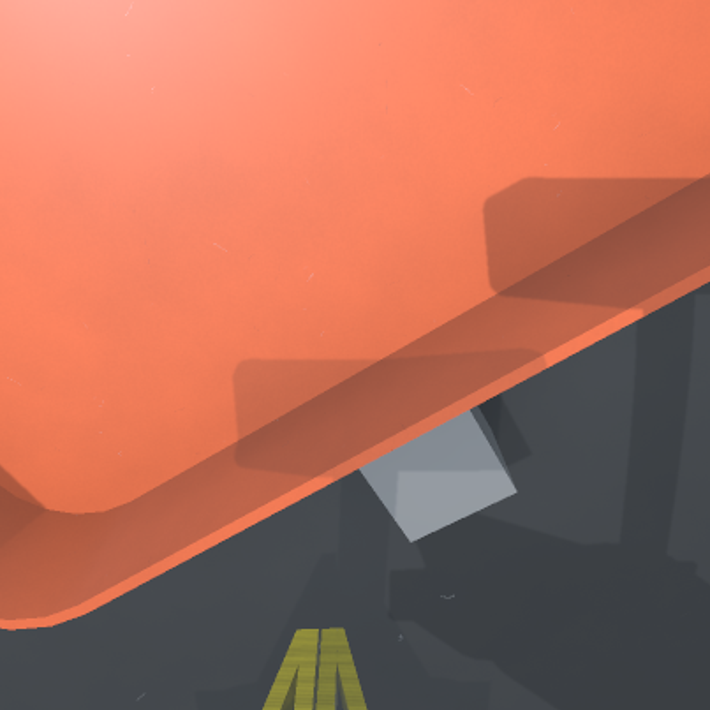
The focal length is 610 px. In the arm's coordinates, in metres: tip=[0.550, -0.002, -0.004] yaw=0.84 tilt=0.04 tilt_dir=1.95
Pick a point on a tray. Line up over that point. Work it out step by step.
Tray: pixel (273, 180)
Where the gripper would land: (329, 454)
Offset right in the image ≈ -0.011 m
Offset up in the image ≈ 0.086 m
Image right, in the arm's axes = (cos(yaw), sin(yaw)) = (cos(0.84), sin(0.84)) = (0.667, 0.745)
Image up, in the arm's axes = (-sin(yaw), cos(yaw)) = (-0.745, 0.667)
Move = offset right × image right + offset up × image up = -0.011 × (0.667, 0.745) + 0.086 × (-0.745, 0.667) = (-0.071, 0.049) m
Goal = tip + move = (0.550, -0.002) + (-0.071, 0.049) = (0.479, 0.047) m
Length of the move = √((-0.071)² + 0.049²) = 0.086 m
Lined up before moving (within 0.02 m)? 0.086 ≥ 0.02, so no
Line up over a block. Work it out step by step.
Block: pixel (441, 474)
Where the gripper would land: (329, 454)
Offset right in the image ≈ 0.031 m
Offset up in the image ≈ 0.013 m (measured in the arm's xy plane; from this camera angle, the point appears below the landing spot)
Image right, in the arm's axes = (cos(yaw), sin(yaw)) = (cos(0.84), sin(0.84)) = (0.667, 0.745)
Image up, in the arm's axes = (-sin(yaw), cos(yaw)) = (-0.745, 0.667)
Move = offset right × image right + offset up × image up = 0.031 × (0.667, 0.745) + 0.013 × (-0.745, 0.667) = (0.011, 0.032) m
Goal = tip + move = (0.550, -0.002) + (0.011, 0.032) = (0.561, 0.030) m
Length of the move = √(0.011² + 0.032²) = 0.034 m
Lined up before moving (within 0.02 m)? 0.034 ≥ 0.02, so no
